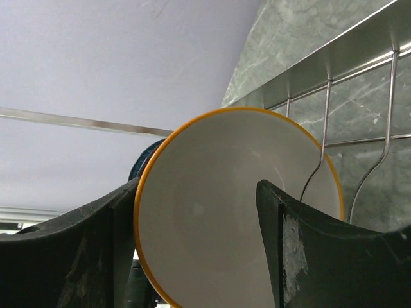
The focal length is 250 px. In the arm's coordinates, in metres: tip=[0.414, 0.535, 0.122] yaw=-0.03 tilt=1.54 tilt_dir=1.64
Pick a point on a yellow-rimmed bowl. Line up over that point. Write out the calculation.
Yellow-rimmed bowl: at (224, 218)
Spot straight below the gripper: (346, 202)
Gap right in the image ≈ -0.001 m
Gap up in the image ≈ -0.021 m
Image right, in the arm's axes = (cos(yaw), sin(yaw)) = (cos(-0.03), sin(-0.03)) = (1.000, -0.030)
Image up, in the arm's axes = (-sin(yaw), cos(yaw)) = (0.030, 1.000)
Move = gap right × image right + gap up × image up = -0.001 × (1.000, -0.030) + (-0.021) × (0.030, 1.000) = (-0.002, -0.021) m
Goal = tip + move = (0.414, 0.535) + (-0.002, -0.021) = (0.412, 0.514) m
Length of the move = √((-0.002)² + (-0.021)²) = 0.021 m
Lined up already (within 0.02 m)? 0.021 ≥ 0.02, so no
